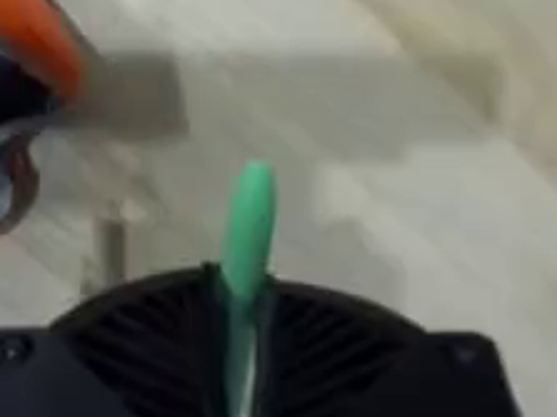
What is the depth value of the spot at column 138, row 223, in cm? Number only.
31.4

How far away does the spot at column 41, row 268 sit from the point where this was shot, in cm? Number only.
30.9

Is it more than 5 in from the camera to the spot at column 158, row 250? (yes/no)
yes

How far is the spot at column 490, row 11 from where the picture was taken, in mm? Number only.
329

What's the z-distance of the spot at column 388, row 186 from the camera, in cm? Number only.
33.0

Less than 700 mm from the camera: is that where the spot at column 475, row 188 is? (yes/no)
yes

